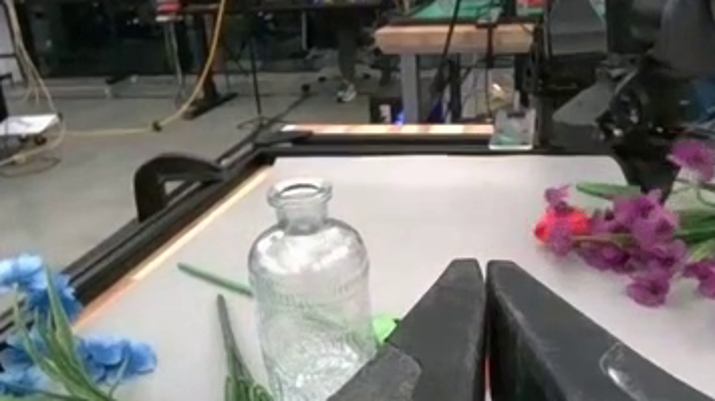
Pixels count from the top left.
How far into the scene is the purple flower @ (693, 156), counting from the camera? Maybe 48.7 cm.
distance gripper fingertips→the vase @ (309, 262)? Something like 24.4 cm.
In this picture, the purple flower @ (693, 156) is left of the gripper or right? My answer: right.
